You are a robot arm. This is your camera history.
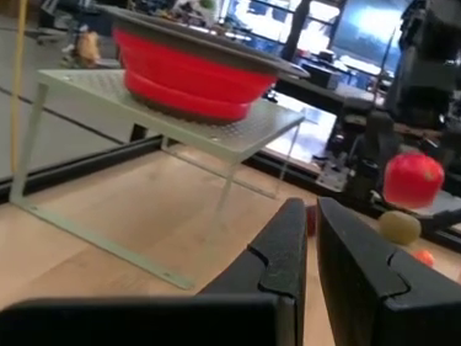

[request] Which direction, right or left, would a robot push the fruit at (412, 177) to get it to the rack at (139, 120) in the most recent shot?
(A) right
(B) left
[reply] B
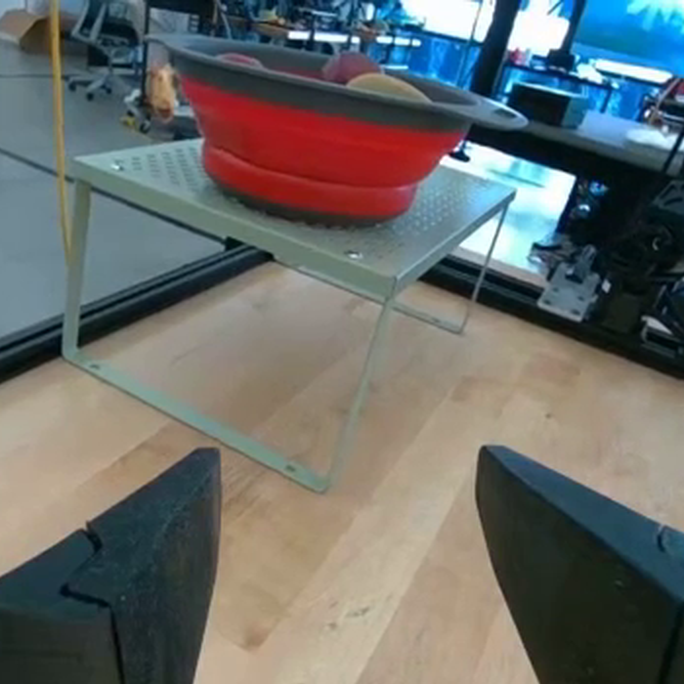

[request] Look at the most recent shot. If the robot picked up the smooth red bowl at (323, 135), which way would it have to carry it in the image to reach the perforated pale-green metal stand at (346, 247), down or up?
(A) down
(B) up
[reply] A
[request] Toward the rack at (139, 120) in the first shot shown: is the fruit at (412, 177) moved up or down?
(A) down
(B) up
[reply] B
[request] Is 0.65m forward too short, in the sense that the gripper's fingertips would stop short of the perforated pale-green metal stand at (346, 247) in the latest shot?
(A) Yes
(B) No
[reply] B
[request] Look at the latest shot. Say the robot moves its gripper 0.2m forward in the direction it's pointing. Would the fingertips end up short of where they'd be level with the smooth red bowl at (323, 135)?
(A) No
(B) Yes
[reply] B
